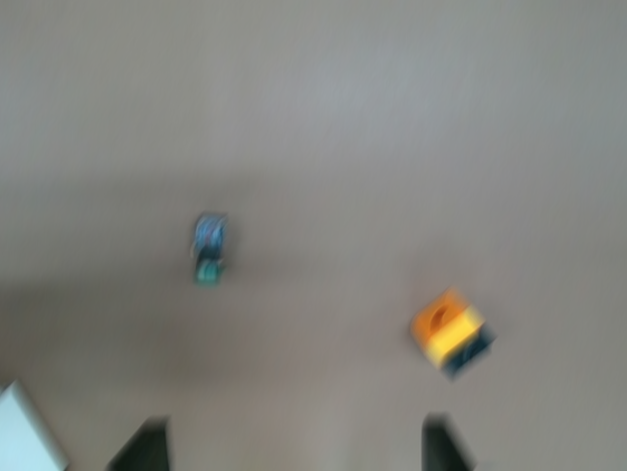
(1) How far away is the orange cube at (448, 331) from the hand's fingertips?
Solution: It measures 440 mm.
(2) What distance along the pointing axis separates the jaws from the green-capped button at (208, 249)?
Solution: Still 405 mm.
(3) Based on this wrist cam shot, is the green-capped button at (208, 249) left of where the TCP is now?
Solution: Yes.
